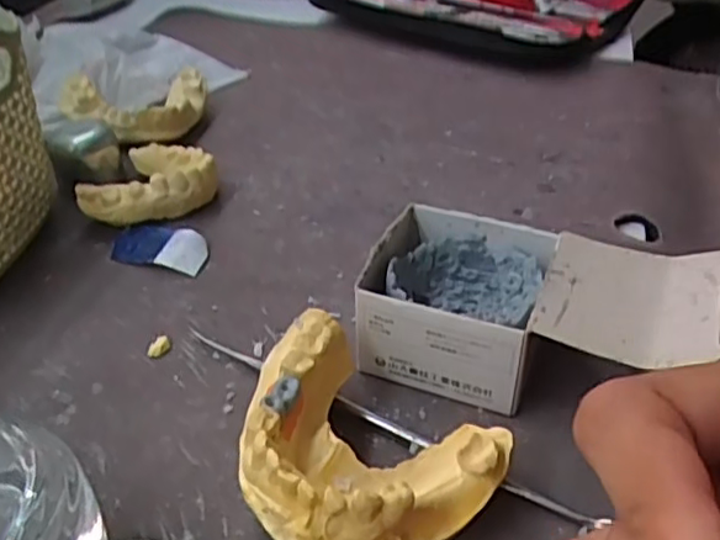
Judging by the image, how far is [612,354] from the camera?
0.200 meters

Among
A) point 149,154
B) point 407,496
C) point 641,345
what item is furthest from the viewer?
point 149,154

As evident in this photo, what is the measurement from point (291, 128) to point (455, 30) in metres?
0.145

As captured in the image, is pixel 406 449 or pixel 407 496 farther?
pixel 406 449

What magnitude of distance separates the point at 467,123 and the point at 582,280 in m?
0.174

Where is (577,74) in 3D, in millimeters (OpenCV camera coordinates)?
(133, -119, 443)

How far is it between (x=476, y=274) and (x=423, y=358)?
0.158 feet

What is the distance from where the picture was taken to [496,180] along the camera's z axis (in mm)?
345

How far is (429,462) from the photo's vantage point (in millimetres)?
198

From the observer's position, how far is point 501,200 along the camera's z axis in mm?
331

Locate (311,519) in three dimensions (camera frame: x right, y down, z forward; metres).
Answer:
(-0.011, 0.058, 0.168)

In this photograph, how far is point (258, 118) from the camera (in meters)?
0.392

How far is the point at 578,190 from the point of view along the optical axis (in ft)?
1.095

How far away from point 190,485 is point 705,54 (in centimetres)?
76.8

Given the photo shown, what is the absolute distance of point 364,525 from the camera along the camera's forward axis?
168 millimetres

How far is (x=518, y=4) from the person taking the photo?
493mm

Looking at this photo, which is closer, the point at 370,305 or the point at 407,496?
the point at 407,496

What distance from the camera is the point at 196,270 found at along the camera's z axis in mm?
285

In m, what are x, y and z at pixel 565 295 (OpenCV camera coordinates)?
(0.062, 0.008, 0.219)

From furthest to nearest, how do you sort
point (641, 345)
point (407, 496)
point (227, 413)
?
point (227, 413) > point (641, 345) > point (407, 496)

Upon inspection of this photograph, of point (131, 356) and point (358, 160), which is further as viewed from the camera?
point (358, 160)

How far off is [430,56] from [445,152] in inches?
5.00

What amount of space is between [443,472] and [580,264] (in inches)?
3.23
